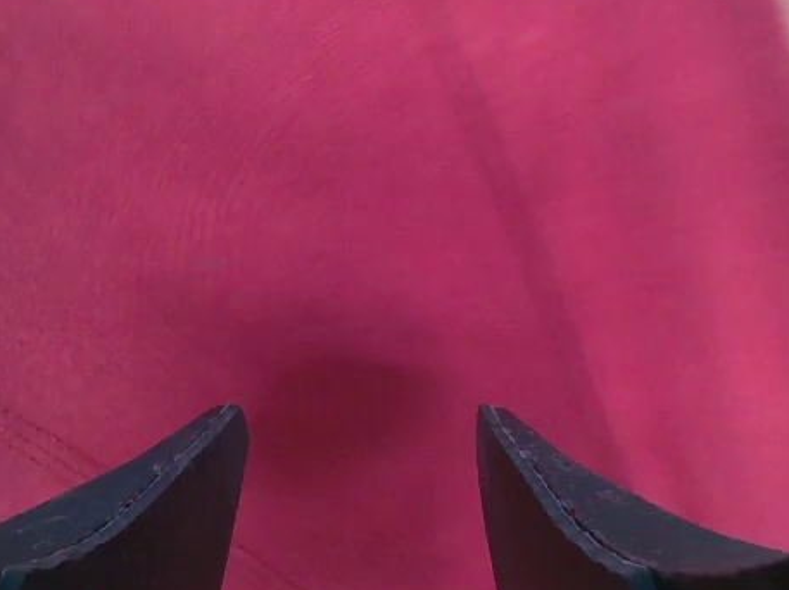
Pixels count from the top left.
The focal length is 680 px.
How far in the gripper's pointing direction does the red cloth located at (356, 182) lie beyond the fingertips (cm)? Around 5.1 cm
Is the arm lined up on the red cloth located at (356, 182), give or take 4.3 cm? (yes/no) Yes
